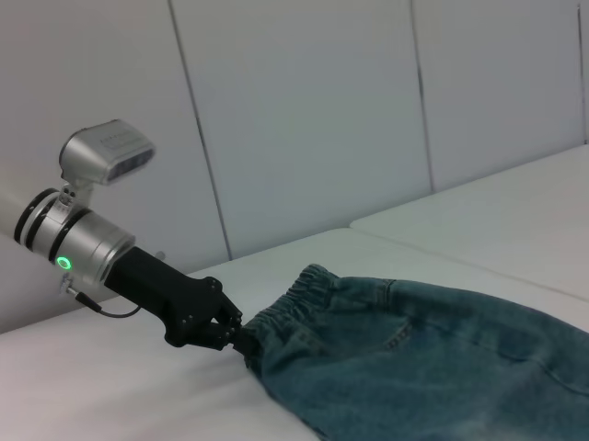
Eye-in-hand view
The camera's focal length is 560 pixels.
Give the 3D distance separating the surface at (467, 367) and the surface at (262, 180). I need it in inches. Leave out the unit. 17.9
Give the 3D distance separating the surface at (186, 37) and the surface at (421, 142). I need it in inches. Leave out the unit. 16.3
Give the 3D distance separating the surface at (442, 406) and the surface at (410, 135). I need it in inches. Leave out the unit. 23.1
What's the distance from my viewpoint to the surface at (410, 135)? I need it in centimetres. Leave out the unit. 91.1
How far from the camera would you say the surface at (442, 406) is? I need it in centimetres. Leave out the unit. 39.7
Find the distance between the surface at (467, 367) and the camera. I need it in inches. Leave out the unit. 17.1
